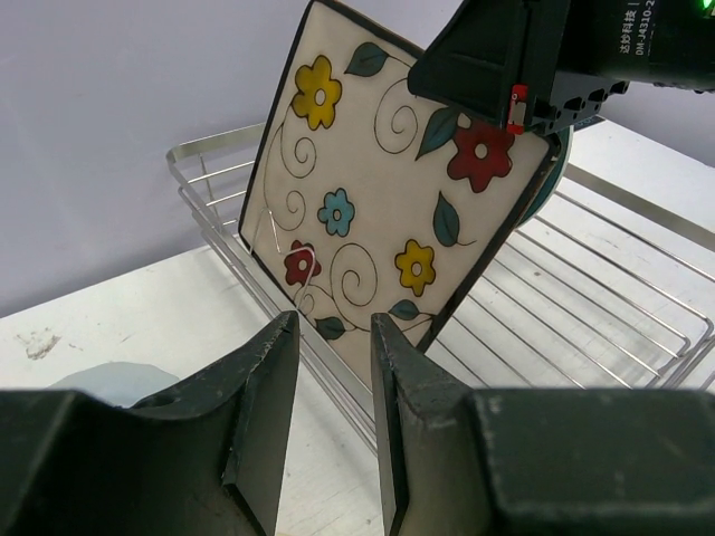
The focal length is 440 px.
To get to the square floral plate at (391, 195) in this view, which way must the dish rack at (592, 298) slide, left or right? Left.
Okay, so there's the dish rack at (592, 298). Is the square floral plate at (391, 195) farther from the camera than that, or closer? Closer.
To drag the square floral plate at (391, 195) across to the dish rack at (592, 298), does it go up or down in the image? Down.
